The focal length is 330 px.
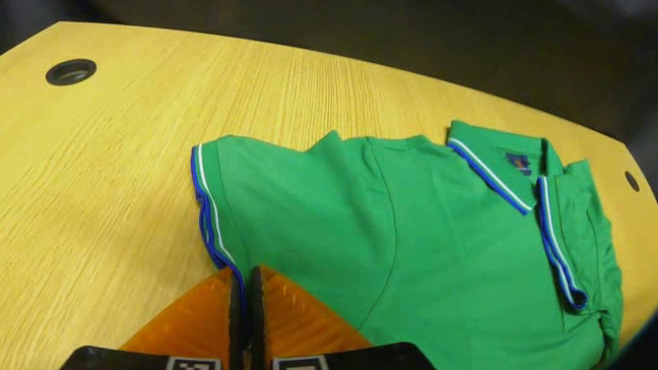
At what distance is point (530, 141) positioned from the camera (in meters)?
0.33

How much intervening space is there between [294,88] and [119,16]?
0.28m

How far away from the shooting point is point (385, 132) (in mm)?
287

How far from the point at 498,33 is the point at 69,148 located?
482 millimetres

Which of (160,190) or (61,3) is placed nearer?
(160,190)

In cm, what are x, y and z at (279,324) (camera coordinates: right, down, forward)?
(-1.4, 5.6, 10.3)

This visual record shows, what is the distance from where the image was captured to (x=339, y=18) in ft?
1.09

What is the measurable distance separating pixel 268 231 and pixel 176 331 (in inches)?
3.78

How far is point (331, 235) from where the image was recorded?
191 millimetres

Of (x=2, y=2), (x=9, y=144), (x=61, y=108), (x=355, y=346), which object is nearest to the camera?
(x=355, y=346)

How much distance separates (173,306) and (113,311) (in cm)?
5.2

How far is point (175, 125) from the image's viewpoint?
222mm

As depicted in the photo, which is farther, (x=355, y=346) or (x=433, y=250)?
(x=433, y=250)

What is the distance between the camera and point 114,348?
0.11 metres

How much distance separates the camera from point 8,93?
17.9 centimetres

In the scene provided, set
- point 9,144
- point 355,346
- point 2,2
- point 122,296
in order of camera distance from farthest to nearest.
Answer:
point 2,2
point 9,144
point 122,296
point 355,346

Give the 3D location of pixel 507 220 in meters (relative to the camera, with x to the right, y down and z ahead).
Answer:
(0.145, 0.037, 0.233)

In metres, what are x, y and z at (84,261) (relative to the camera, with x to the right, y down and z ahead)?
(-0.124, 0.053, 0.133)

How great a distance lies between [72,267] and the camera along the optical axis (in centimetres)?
12.7

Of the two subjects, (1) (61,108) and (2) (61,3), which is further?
(2) (61,3)

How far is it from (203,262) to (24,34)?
53.5 centimetres

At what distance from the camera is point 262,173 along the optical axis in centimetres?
20.5

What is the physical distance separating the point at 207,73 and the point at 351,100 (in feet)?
0.48
